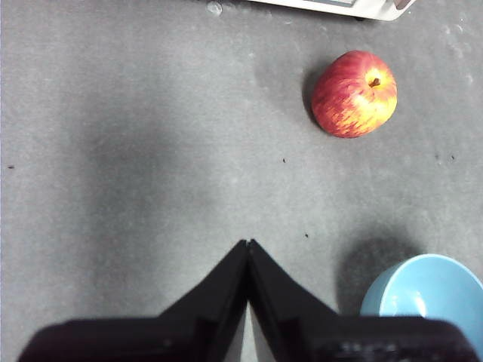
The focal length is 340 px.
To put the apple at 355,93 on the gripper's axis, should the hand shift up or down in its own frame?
up
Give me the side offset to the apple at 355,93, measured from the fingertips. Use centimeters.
9.1 cm to the right
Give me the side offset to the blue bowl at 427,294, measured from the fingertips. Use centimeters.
16.4 cm to the right
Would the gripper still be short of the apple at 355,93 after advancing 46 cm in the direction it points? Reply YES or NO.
NO
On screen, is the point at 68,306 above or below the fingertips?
below
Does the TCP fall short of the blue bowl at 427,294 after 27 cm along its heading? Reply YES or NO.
NO
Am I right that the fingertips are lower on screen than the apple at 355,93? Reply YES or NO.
YES
